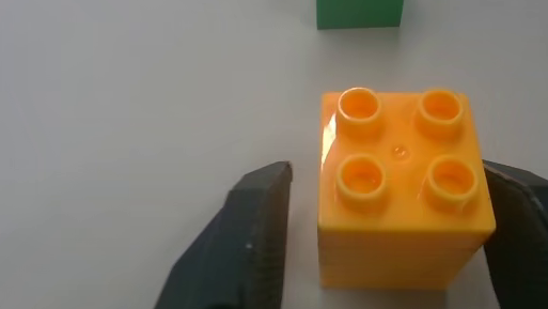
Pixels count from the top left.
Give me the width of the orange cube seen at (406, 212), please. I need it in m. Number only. 0.031
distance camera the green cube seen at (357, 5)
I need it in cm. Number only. 15.0
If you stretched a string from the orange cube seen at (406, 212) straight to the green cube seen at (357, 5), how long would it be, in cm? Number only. 9.7
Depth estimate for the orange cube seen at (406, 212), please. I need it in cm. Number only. 7.6
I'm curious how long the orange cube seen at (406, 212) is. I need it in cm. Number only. 4.4
